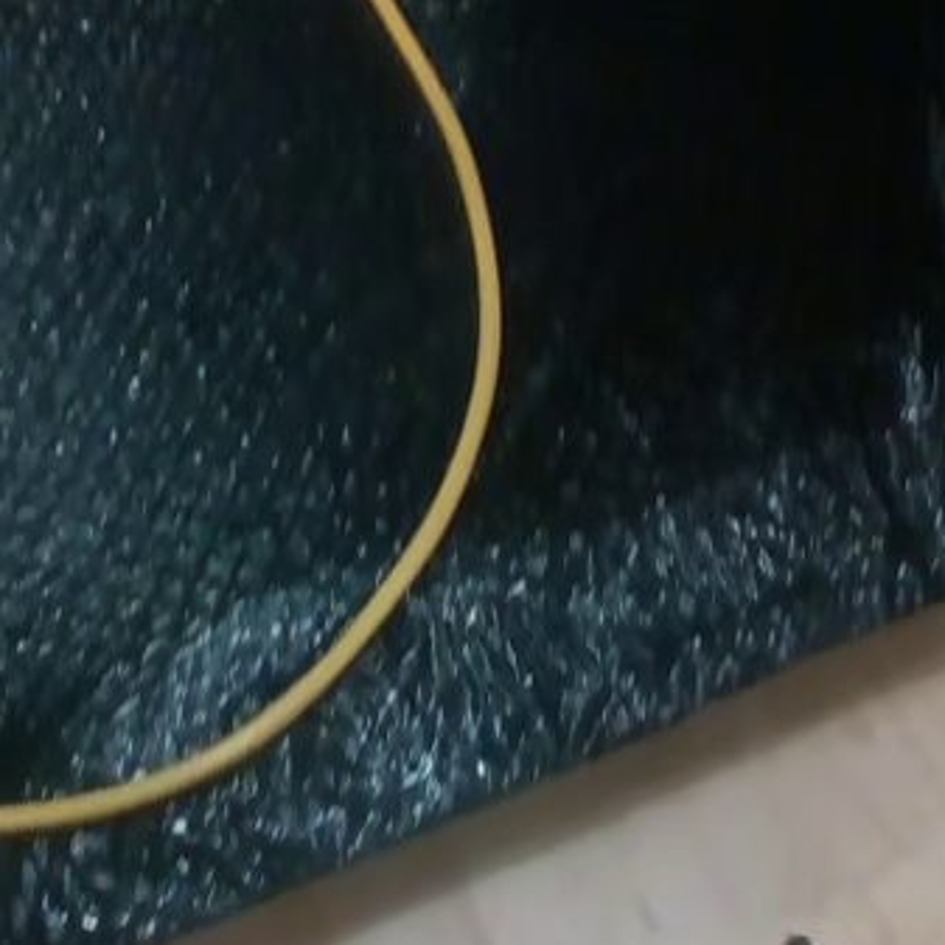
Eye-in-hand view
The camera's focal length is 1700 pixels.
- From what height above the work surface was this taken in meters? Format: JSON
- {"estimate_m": 0.417}
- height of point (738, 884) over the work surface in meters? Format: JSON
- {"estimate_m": 0.000}
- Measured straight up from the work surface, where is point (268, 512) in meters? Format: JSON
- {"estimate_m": 0.018}
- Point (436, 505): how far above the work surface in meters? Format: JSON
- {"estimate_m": 0.018}
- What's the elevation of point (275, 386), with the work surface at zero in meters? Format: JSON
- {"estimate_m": 0.016}
